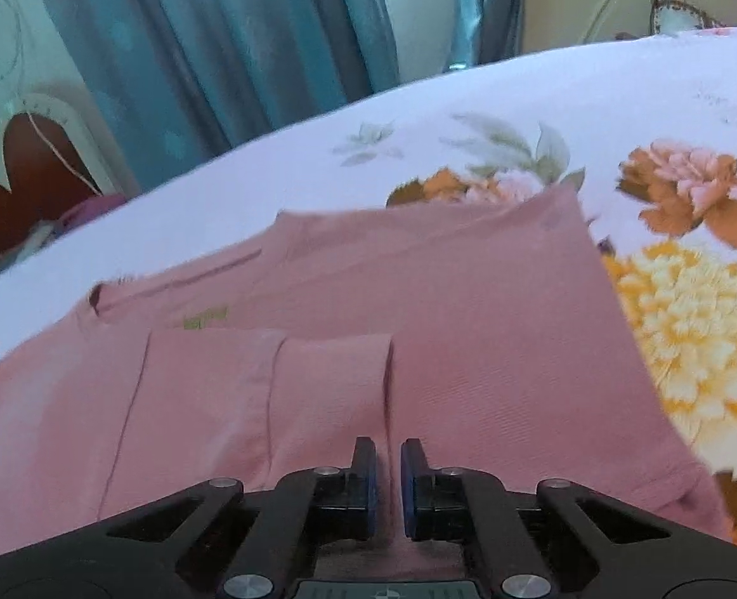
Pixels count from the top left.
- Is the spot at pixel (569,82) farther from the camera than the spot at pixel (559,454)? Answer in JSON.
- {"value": true}
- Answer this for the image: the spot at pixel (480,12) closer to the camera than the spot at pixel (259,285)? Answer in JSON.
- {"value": false}
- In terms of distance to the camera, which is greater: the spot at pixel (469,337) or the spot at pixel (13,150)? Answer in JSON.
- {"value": "spot at pixel (13,150)"}
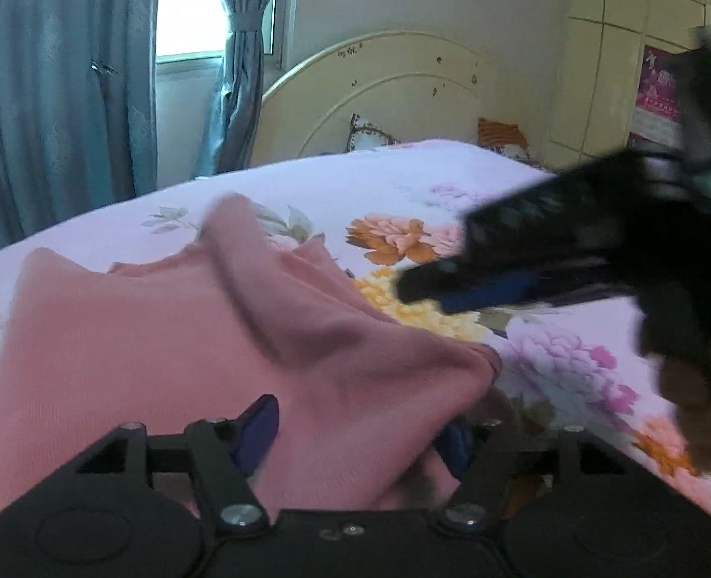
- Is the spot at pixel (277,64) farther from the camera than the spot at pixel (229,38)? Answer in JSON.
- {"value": true}
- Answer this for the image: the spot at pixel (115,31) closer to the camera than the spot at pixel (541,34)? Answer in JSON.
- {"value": true}
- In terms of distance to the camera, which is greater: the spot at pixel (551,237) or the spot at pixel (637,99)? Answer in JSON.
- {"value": "spot at pixel (637,99)"}
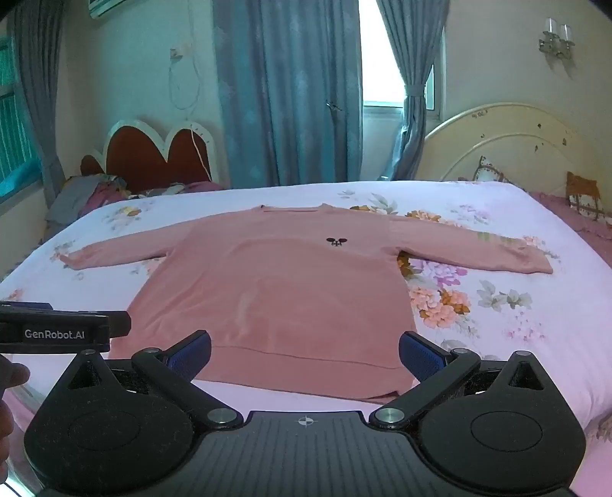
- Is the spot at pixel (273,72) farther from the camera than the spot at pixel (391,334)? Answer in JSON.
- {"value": true}
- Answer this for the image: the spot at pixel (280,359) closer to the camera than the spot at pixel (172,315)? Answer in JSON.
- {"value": true}
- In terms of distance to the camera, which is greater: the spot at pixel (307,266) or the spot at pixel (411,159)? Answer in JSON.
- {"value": "spot at pixel (411,159)"}
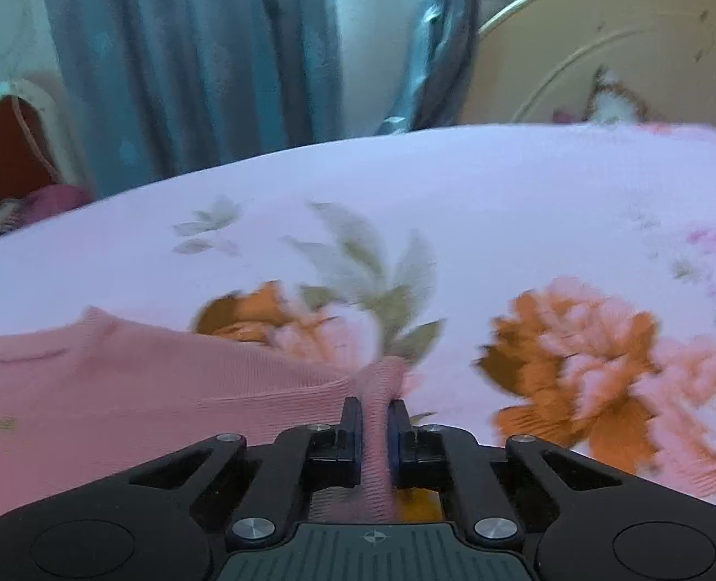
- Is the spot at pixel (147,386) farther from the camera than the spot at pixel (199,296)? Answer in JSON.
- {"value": false}
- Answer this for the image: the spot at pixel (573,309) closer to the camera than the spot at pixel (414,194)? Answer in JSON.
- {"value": true}
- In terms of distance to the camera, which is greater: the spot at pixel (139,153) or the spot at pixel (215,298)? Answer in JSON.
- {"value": "spot at pixel (139,153)"}
